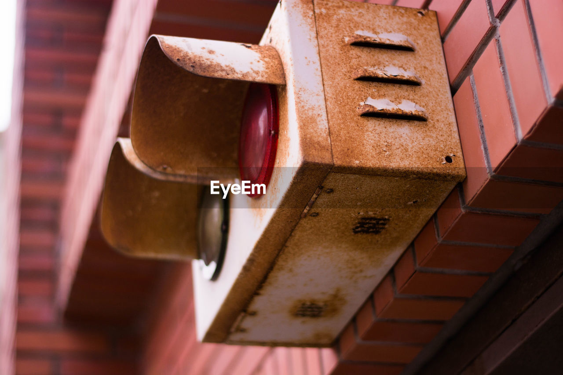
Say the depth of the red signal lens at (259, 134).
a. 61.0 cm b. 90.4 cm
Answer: b. 90.4 cm
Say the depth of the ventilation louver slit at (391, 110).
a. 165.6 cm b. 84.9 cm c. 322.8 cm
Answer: b. 84.9 cm
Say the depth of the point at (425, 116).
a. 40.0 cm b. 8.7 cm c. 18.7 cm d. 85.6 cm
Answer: d. 85.6 cm
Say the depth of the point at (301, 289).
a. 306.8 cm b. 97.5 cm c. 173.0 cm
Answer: b. 97.5 cm
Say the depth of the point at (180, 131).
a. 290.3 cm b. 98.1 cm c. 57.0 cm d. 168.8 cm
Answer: b. 98.1 cm
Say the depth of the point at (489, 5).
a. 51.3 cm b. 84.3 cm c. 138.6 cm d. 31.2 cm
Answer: b. 84.3 cm
